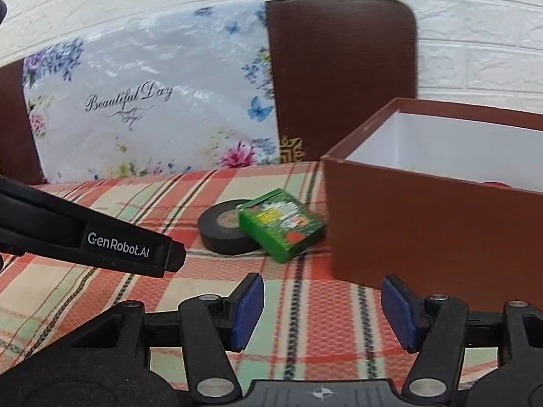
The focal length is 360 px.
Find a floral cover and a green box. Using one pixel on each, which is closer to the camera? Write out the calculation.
Floral cover: at (169, 92), depth ≈ 49.2 cm
Green box: at (275, 220), depth ≈ 32.1 cm
Compare the depths: 32.1 < 49.2
Closer: green box
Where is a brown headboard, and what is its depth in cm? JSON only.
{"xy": [343, 57], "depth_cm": 47.9}
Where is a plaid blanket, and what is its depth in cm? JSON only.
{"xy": [321, 327], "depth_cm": 23.7}
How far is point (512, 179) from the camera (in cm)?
35.0
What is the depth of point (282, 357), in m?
0.213
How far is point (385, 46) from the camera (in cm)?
47.2
